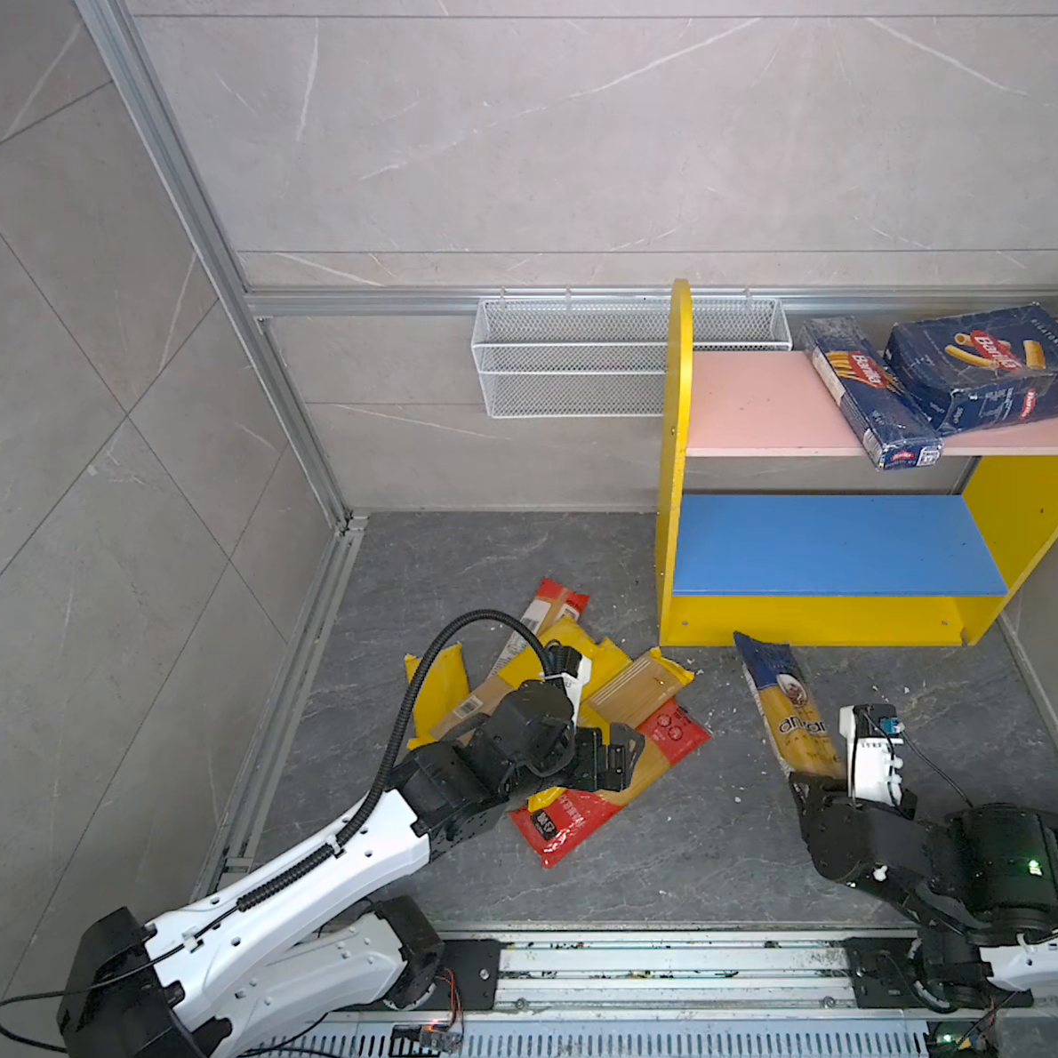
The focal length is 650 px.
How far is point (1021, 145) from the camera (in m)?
0.794
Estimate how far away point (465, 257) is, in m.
0.896
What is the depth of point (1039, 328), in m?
0.771
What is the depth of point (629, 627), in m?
1.065
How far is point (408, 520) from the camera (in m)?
1.218
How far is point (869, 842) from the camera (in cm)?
47.2
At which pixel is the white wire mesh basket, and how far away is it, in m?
(578, 366), 0.898 m
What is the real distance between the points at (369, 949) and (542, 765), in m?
0.243
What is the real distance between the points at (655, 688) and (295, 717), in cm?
54.4
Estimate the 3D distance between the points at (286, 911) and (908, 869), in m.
0.437
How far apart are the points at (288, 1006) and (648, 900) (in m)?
0.419
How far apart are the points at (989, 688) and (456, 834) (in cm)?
84.6
